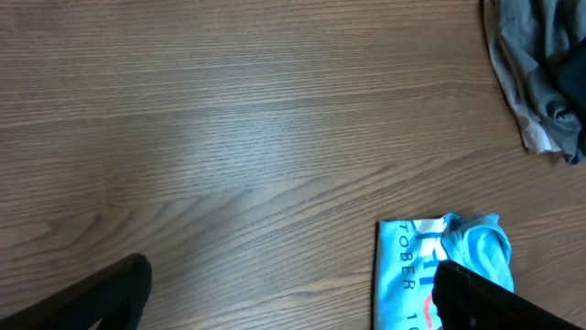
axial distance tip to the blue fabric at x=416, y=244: 0.212 m
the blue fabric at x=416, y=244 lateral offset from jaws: right by 0.149 m
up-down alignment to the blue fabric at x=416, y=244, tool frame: down by 0.173 m
